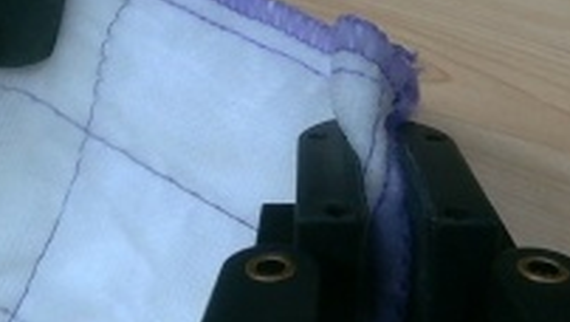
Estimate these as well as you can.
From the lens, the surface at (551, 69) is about 17.7 cm away.
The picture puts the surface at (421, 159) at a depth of 8.6 cm.
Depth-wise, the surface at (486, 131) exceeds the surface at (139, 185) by 5.8 cm.
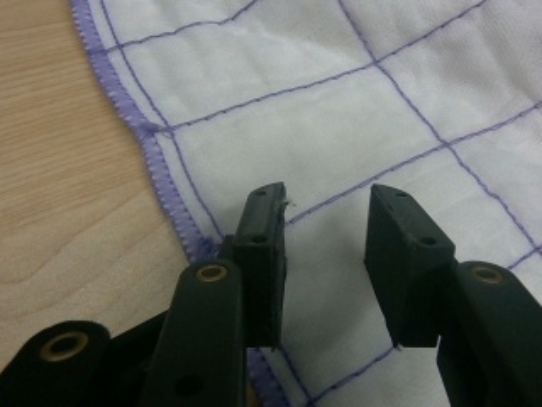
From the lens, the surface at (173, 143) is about 12.8 cm away.
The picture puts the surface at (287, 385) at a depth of 9.7 cm.
